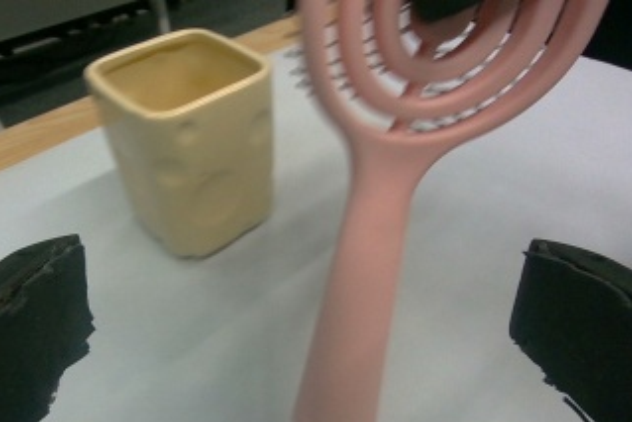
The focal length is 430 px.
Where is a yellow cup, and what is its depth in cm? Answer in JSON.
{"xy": [185, 139], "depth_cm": 21.2}
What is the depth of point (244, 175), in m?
0.255
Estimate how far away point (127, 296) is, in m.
0.268
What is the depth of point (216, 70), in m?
0.267
